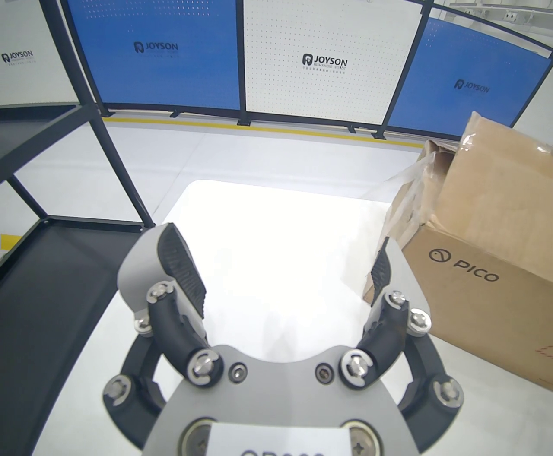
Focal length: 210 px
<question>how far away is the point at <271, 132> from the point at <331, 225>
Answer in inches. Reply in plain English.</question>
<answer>distance from the point at <331, 225> to the point at <271, 132> is roughly 76.1 in</answer>
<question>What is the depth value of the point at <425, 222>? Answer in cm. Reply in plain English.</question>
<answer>Along the camera's viewing axis, the point at <425, 222> is 19.0 cm out.</answer>
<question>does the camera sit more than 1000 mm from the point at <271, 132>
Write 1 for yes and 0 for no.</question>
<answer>1</answer>
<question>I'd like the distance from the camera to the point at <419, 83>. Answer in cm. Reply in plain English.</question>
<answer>The point at <419, 83> appears at a camera distance of 188.6 cm.</answer>
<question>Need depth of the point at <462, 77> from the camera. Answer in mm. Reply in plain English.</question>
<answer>Measured from the camera, the point at <462, 77> is 1814 mm away.</answer>
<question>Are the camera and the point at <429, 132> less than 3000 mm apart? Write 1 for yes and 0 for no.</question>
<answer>1</answer>
